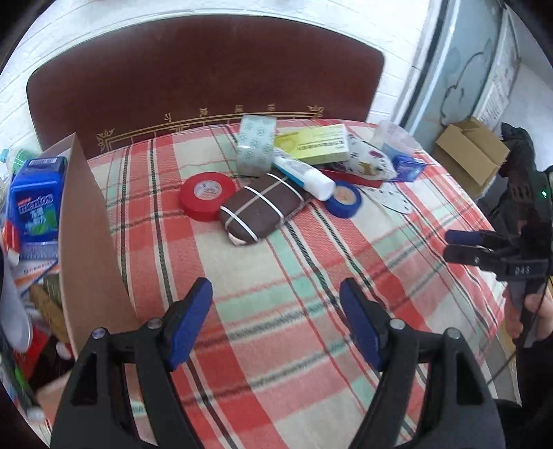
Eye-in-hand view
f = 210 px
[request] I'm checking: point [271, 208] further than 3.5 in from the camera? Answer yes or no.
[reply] yes
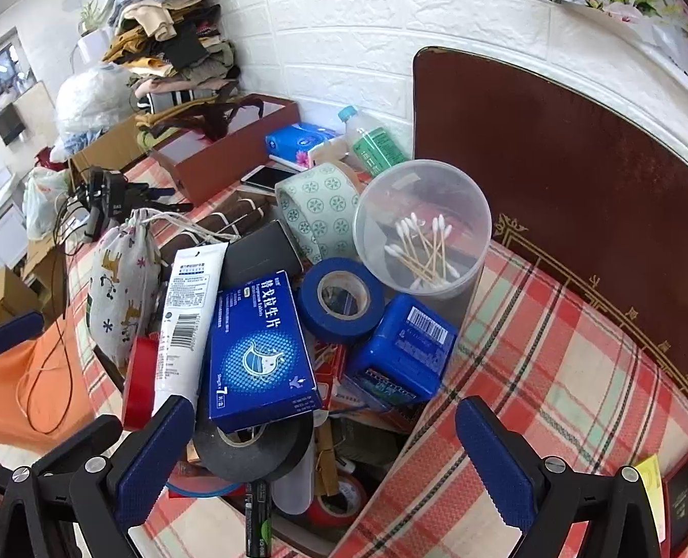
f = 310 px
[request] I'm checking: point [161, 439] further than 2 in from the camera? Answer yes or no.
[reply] yes
